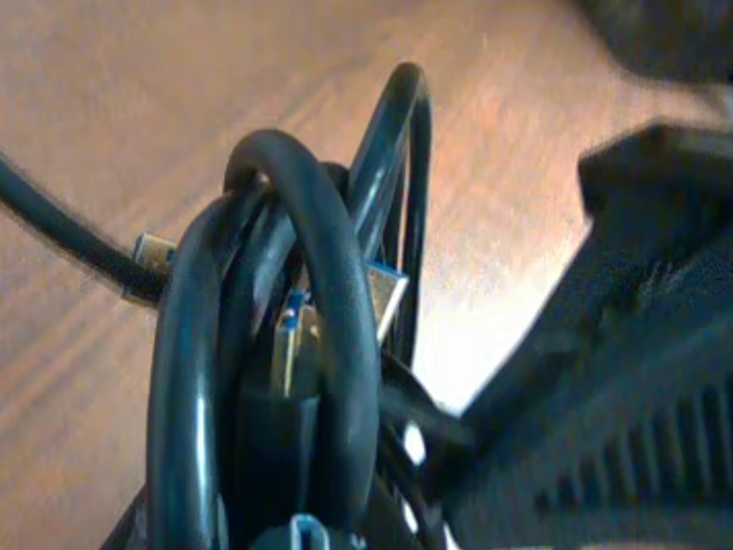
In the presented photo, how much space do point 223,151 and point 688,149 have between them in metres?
0.243

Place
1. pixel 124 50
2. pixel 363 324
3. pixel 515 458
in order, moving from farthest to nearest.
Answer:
1. pixel 124 50
2. pixel 515 458
3. pixel 363 324

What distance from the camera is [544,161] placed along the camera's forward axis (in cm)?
51.7

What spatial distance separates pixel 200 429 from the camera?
0.199 feet

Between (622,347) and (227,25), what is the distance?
1.162 feet

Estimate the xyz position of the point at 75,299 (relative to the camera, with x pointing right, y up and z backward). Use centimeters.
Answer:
(-11.7, -1.0, -25.8)

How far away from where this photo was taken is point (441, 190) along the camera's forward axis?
426 millimetres

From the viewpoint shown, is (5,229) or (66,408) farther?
(5,229)

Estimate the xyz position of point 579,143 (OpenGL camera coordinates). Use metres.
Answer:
(0.170, 0.107, -0.561)

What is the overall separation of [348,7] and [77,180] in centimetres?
28.3

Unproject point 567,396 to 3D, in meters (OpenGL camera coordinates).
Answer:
(0.034, -0.021, -0.121)

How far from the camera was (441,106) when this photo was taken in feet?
1.582

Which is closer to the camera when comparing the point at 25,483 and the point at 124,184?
the point at 25,483

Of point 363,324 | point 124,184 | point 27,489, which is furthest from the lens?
point 124,184

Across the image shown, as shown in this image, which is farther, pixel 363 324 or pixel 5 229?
pixel 5 229

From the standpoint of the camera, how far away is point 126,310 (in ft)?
0.878

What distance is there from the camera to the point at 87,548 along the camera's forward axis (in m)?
0.216

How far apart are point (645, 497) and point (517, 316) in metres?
0.276

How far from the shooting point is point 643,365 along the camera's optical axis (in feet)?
0.383

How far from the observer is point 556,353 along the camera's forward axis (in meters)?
0.129

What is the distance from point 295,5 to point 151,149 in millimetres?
194

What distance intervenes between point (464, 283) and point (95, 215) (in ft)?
0.681

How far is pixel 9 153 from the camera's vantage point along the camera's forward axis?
0.900ft
